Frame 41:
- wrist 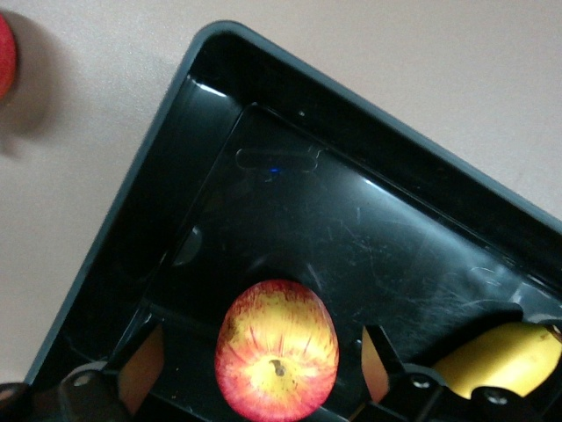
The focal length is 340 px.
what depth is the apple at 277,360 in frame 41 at 6.3 inches
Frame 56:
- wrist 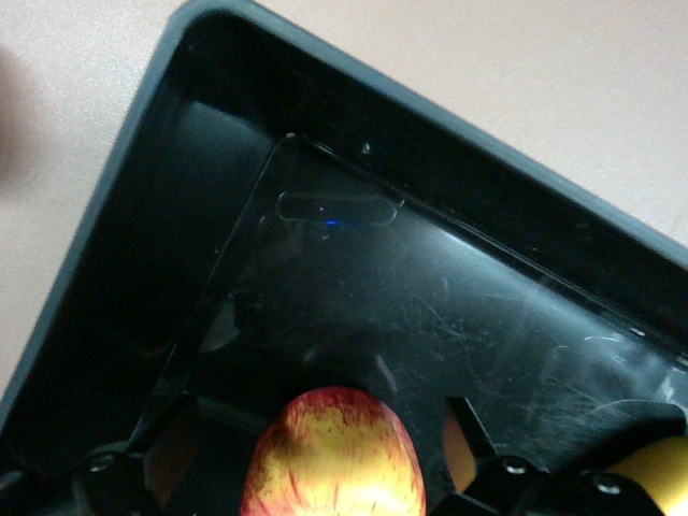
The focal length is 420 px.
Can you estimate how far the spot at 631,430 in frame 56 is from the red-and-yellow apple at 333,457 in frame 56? 6.0 inches
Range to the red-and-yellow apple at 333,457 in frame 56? 5.2 inches
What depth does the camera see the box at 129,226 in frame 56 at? 3.9 inches
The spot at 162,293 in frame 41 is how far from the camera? 9.0 inches
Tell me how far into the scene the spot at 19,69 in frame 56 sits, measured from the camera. 7.0 inches
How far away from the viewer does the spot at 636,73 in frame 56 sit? 6.9 inches
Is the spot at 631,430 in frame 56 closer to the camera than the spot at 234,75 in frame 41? no
